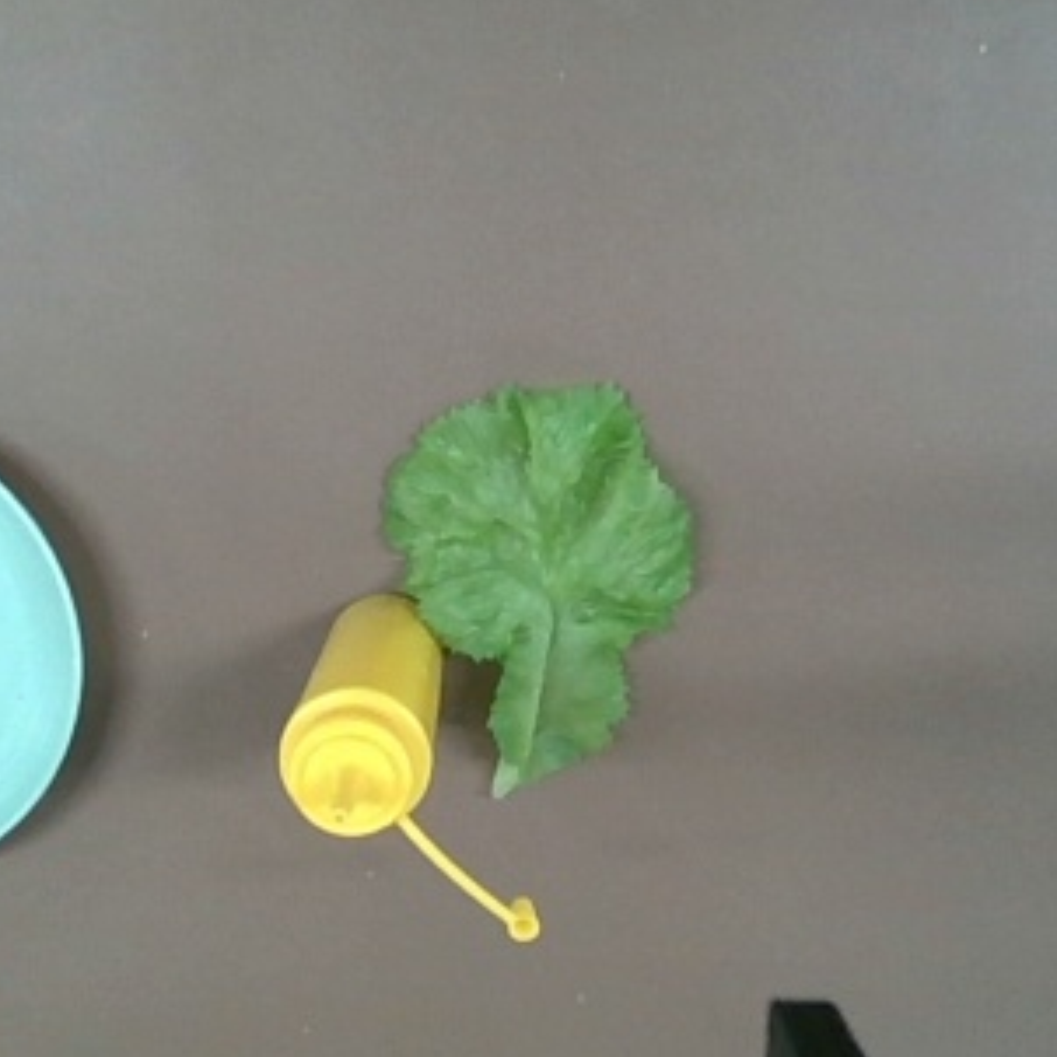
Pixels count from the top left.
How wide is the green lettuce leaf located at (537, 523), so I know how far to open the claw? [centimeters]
Around 10.8 cm

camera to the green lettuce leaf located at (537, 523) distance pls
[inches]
Around 21.0 in

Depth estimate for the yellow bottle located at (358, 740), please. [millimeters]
Around 409 mm

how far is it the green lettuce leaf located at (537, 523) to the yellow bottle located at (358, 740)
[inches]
Around 6.0 in

